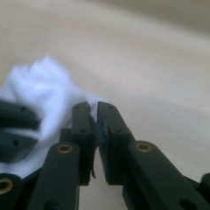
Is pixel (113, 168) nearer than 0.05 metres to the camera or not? Nope
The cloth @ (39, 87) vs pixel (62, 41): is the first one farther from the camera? Nope
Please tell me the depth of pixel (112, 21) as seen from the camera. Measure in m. ~0.158 metres
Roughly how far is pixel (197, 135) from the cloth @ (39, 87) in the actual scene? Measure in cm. ~10.1 centimetres
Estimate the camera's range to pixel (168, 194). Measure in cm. ~5.0 centimetres
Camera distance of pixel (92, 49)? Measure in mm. ~157 millimetres
